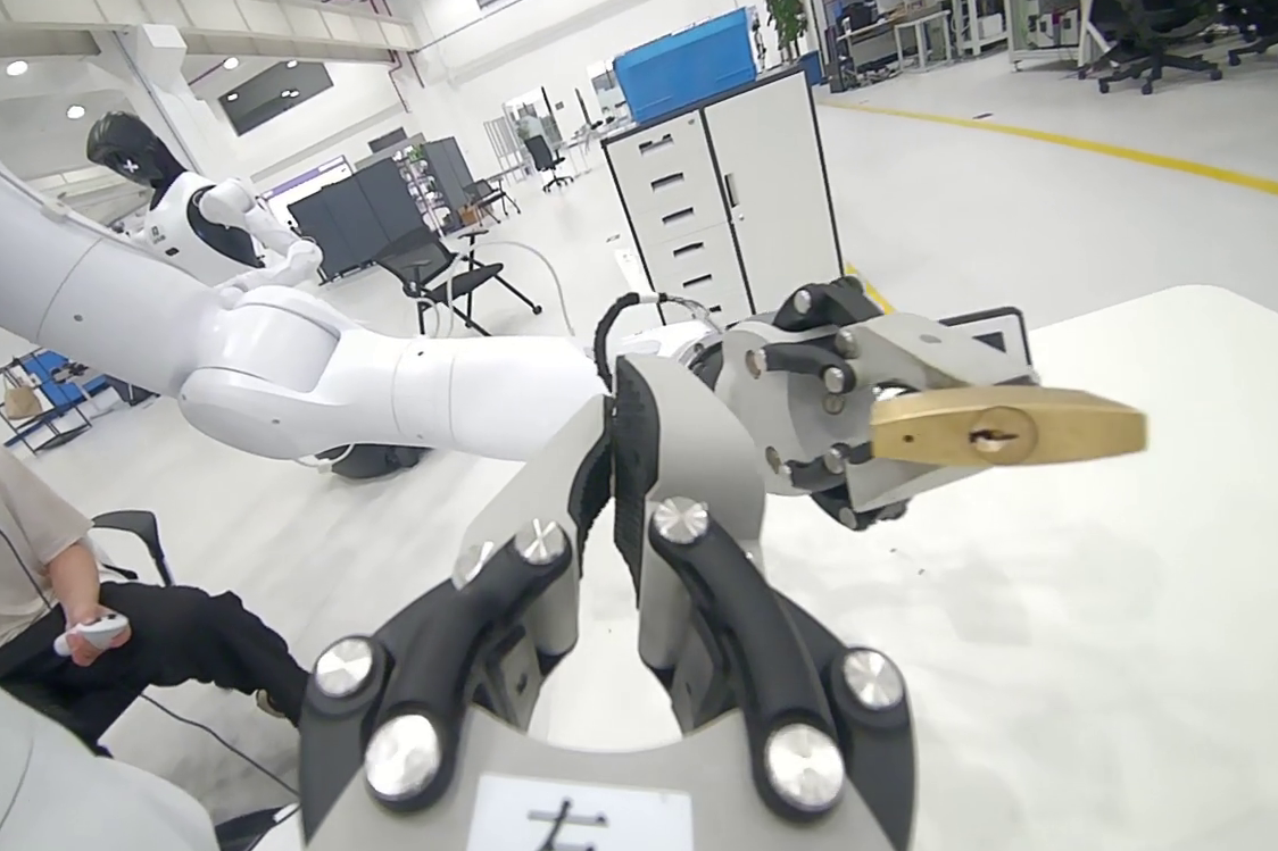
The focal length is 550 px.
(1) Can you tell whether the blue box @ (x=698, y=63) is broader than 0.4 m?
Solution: Nope
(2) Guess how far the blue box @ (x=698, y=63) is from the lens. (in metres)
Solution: 1.65
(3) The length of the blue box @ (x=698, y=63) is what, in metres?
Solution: 0.40
